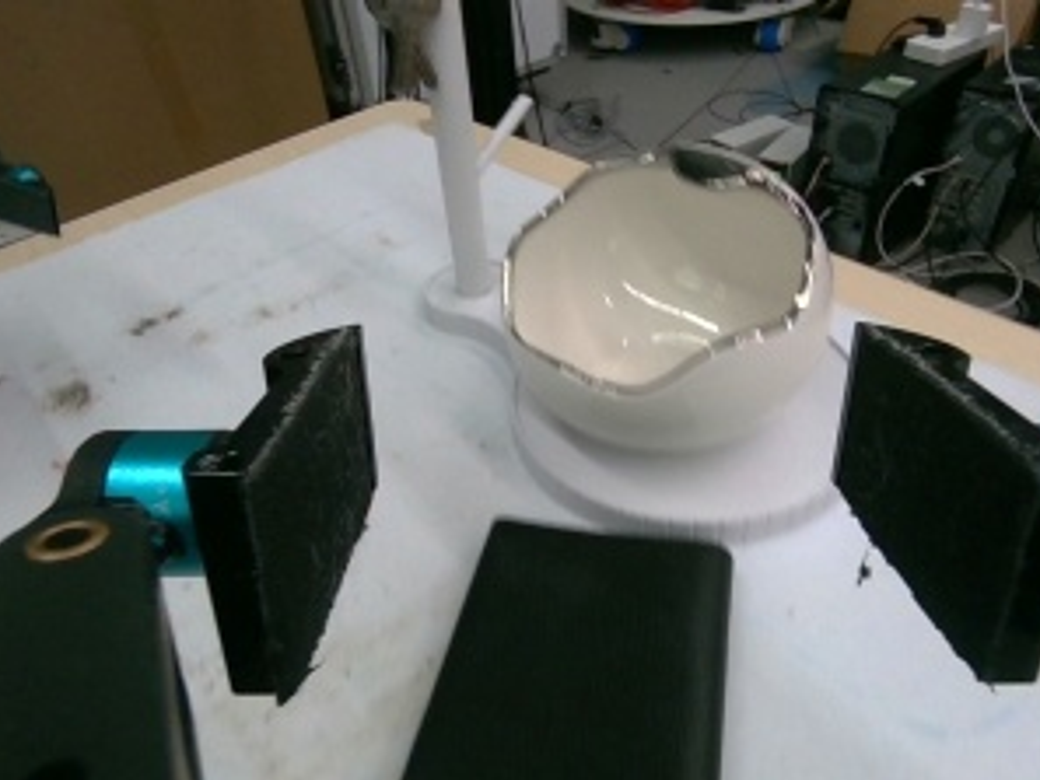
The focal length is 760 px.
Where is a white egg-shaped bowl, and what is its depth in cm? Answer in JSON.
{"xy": [667, 267], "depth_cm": 36.0}
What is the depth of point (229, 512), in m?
0.070
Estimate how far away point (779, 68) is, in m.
2.520
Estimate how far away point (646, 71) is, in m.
2.559
